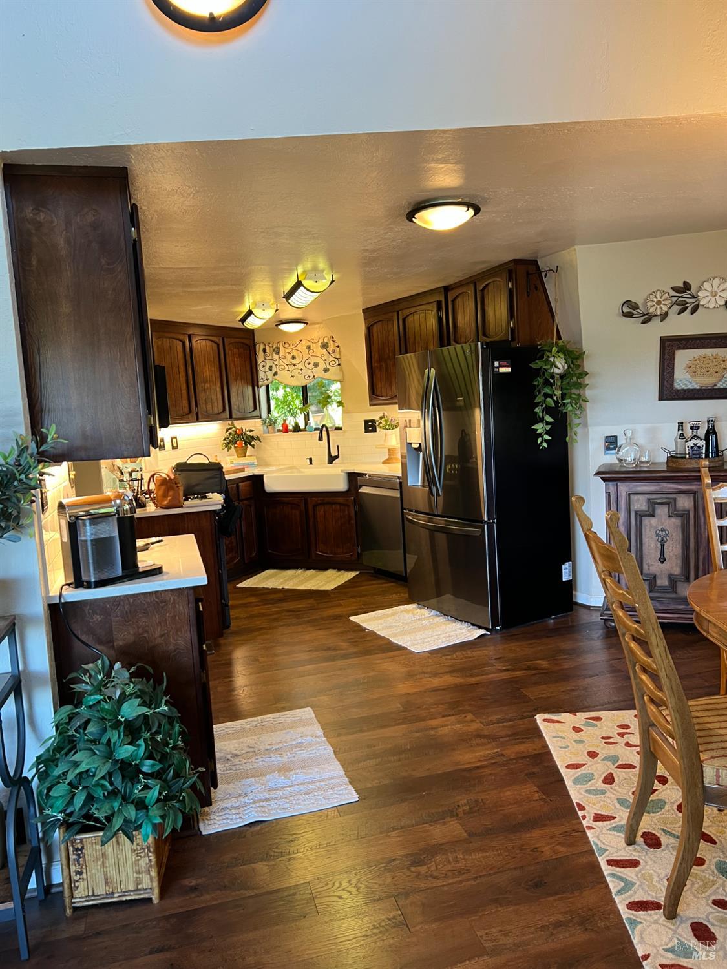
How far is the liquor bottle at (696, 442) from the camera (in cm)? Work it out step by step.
Edge pixels: (695, 420), (695, 459)
Physical span: about 24.1 cm
Apparent span = 459 - 420 = 39 px
Focal length: about 730 px
Depth = focal length * physical span / apparent span = 730 * 24.1 / 39 = 451.1 cm
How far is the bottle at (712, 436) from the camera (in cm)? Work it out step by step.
Edge pixels: (709, 418), (713, 459)
Physical span: about 25.8 cm
Apparent span = sqrt((713 - 709)^2 + (459 - 418)^2) = 41 px
Depth = focal length * physical span / apparent span = 730 * 25.8 / 41 = 459.4 cm
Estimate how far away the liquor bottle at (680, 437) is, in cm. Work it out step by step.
Edge pixels: (680, 421), (679, 457)
Physical span: about 22.0 cm
Apparent span = sqrt((680 - 679)^2 + (457 - 421)^2) = 36 px
Depth = focal length * physical span / apparent span = 730 * 22.0 / 36 = 446.1 cm
